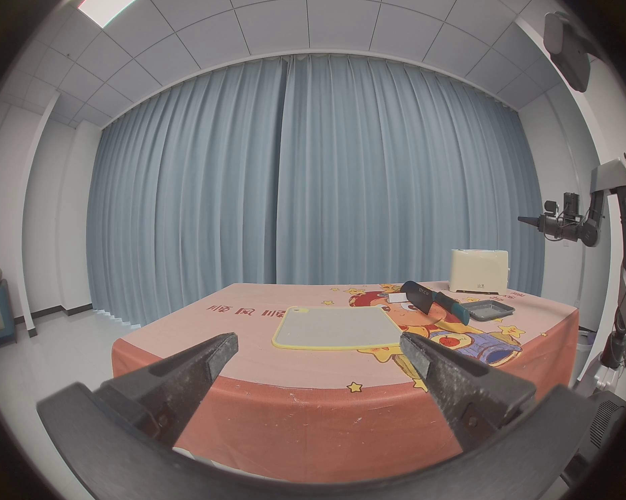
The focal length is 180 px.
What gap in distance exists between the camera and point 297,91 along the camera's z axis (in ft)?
3.981

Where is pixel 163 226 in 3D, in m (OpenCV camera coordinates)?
(-1.319, -0.206, 1.257)

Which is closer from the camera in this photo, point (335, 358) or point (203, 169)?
point (335, 358)

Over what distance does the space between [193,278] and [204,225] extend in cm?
44.9

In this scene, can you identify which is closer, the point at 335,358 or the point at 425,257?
the point at 335,358

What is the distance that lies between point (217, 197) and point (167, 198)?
0.544 metres

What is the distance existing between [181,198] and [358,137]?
60.30 inches

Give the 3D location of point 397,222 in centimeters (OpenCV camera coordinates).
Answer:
(62.7, -20.3, 122.3)

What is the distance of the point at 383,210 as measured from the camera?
3.978 ft

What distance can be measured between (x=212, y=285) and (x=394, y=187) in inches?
63.10

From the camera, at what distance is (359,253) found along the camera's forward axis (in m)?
1.222

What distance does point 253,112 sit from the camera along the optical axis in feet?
3.991

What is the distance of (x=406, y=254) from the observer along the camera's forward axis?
1220 mm

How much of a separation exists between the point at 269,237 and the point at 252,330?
939 millimetres

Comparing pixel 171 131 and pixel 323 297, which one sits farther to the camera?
pixel 171 131

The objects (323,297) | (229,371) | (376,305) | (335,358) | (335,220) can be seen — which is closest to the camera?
(229,371)

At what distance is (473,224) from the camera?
3.895 ft

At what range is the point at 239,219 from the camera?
48.14 inches

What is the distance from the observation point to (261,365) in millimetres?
229

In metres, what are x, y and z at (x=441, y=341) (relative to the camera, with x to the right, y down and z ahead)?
(0.241, 0.172, 0.261)

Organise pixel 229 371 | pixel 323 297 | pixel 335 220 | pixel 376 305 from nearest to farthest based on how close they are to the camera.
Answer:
1. pixel 229 371
2. pixel 376 305
3. pixel 323 297
4. pixel 335 220

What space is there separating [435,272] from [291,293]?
120.1 centimetres

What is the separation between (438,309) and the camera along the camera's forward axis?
0.406 metres
